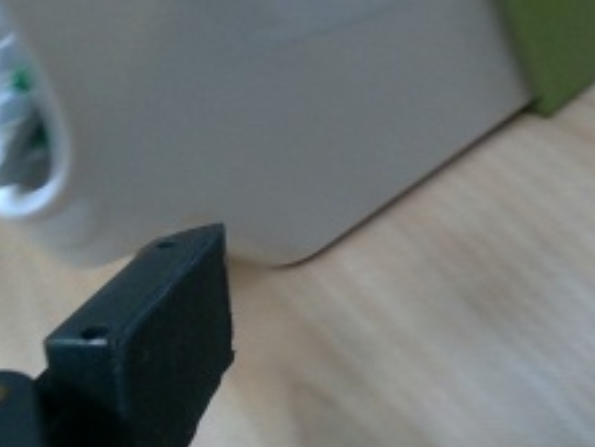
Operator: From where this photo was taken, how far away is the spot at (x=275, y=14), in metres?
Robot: 0.111 meters.
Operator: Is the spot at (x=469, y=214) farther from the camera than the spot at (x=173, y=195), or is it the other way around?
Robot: The spot at (x=469, y=214).
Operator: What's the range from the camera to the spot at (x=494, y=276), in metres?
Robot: 0.143 meters.
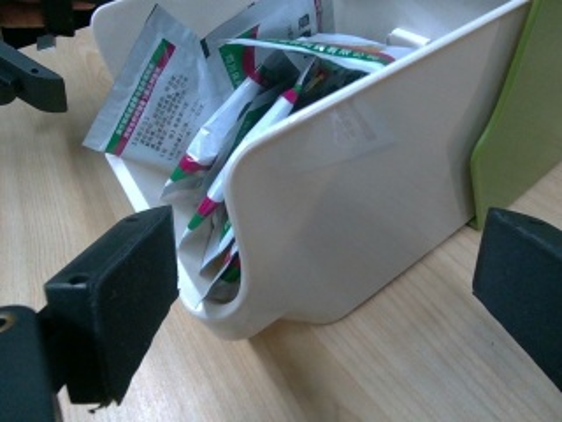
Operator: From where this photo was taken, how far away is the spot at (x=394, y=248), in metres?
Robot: 0.159 meters.
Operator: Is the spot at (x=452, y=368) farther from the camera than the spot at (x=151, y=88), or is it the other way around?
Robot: The spot at (x=151, y=88).
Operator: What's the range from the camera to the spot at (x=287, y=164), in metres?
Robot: 0.093 meters.
